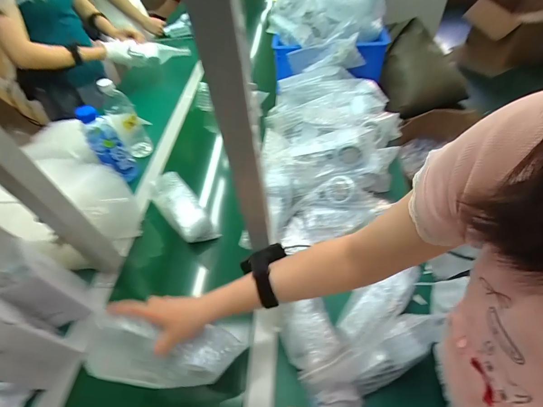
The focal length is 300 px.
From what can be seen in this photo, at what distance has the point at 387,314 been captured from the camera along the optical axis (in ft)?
1.521

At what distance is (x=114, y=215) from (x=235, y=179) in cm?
35.8

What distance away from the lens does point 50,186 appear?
1.534ft

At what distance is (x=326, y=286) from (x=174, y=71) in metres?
1.054

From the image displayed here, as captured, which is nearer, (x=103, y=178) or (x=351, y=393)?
(x=351, y=393)

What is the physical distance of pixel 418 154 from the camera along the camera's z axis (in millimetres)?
1413

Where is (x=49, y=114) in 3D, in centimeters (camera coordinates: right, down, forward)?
(-83.5, -33.6, 112.3)

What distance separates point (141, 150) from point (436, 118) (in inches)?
50.14

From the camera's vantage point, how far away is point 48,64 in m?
0.905

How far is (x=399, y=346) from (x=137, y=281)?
569mm

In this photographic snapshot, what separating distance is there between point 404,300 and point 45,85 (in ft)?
3.941

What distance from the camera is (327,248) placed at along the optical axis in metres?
0.388

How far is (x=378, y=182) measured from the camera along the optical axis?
0.636 m

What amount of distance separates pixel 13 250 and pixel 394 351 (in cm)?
60.3

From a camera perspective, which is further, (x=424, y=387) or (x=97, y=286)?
(x=97, y=286)

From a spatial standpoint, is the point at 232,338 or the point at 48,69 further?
the point at 48,69

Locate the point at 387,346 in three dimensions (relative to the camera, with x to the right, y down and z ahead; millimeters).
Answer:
(173, 213, 446)

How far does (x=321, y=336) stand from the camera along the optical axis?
45.9cm

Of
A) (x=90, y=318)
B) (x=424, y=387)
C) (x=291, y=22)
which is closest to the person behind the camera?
(x=424, y=387)

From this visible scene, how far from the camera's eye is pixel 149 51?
108.0cm

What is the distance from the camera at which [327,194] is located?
0.610m

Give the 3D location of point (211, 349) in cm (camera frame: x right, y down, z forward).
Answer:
(-8.3, 20.4, 41.7)

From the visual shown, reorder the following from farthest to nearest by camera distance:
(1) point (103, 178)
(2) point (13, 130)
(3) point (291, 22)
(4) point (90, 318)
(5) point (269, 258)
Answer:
(2) point (13, 130)
(3) point (291, 22)
(1) point (103, 178)
(4) point (90, 318)
(5) point (269, 258)
